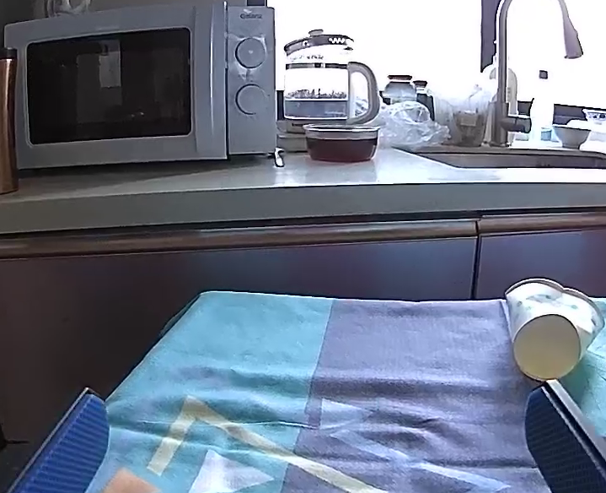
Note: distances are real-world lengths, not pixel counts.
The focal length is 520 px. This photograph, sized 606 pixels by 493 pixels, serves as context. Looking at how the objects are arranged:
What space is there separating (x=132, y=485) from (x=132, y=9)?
27.39 inches

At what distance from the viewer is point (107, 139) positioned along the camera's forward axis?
30.16 inches

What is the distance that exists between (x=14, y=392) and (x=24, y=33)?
1.822 feet

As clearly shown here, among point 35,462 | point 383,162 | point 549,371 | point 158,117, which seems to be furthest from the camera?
point 383,162

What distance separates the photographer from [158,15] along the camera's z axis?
0.71 m

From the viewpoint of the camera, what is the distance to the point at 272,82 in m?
0.80

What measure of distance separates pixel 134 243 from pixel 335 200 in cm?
25.8

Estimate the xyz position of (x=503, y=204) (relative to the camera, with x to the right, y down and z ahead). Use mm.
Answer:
(285, -59, 699)

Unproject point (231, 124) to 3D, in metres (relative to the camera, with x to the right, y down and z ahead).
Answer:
(-0.114, -0.193, 0.803)

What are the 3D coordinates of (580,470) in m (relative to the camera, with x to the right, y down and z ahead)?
(0.052, 0.043, 0.081)

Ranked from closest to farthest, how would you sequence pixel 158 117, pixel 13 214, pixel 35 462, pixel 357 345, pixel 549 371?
pixel 35 462, pixel 549 371, pixel 357 345, pixel 13 214, pixel 158 117

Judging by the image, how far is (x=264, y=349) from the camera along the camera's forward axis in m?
0.40

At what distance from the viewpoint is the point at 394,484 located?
25.4 centimetres

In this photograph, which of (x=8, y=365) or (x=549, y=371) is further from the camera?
(x=8, y=365)

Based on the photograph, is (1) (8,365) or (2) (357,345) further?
(1) (8,365)

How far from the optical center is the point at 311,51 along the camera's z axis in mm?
1030

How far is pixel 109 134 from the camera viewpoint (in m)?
0.77

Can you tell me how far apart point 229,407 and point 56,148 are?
616mm

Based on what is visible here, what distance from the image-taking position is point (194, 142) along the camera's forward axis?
76.9 centimetres

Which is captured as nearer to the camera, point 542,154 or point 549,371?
point 549,371

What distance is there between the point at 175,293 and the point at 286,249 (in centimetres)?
15.2

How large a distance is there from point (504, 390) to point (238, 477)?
0.641ft

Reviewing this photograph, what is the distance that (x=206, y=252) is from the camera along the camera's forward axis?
2.096 feet
